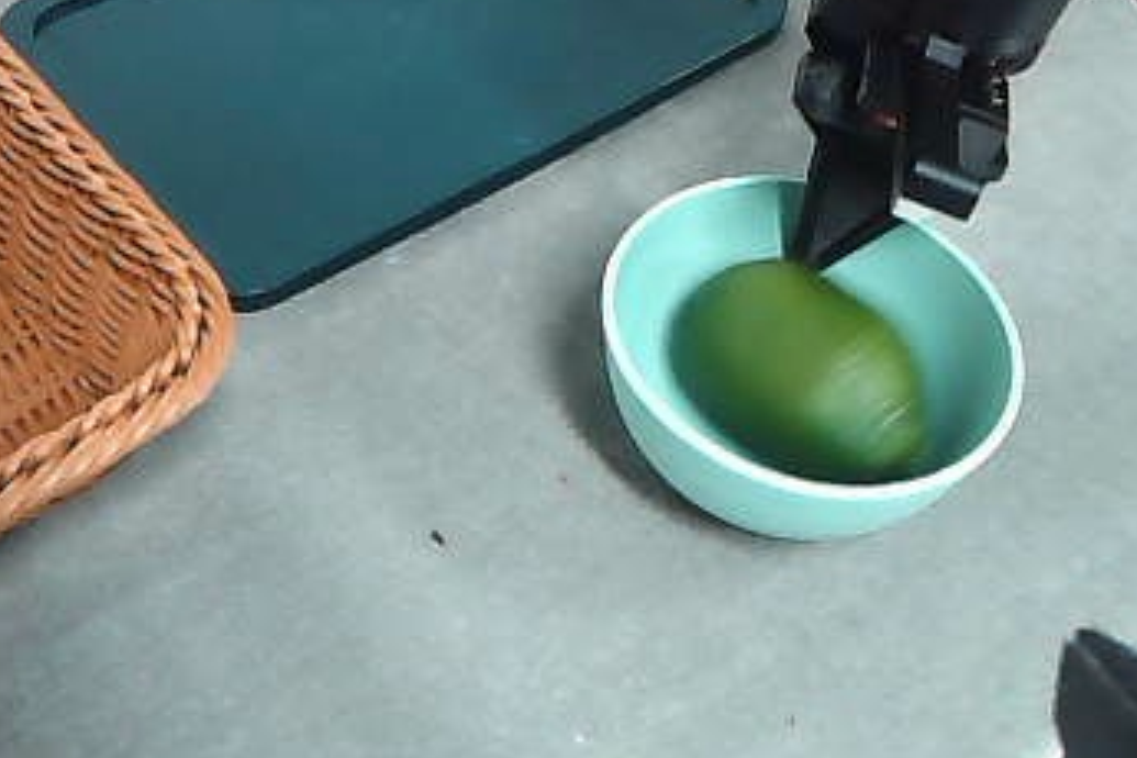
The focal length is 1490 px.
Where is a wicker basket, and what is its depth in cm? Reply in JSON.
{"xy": [64, 357], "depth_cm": 45.1}
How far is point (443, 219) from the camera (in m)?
0.511
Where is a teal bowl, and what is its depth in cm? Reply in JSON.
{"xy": [957, 472], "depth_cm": 39.9}
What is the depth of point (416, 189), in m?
0.514
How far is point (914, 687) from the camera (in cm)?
42.5
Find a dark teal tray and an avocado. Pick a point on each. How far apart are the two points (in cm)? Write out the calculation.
Dark teal tray: pixel (393, 24), depth ≈ 56.1 cm
Avocado: pixel (802, 370), depth ≈ 42.5 cm
Difference across the image ≈ 17.8 cm
Depth difference = 56.1 - 42.5 = 13.6 cm
Distance = √(difference across the image² + depth difference²) = √(17.8² + 13.6²) = 22.4 cm
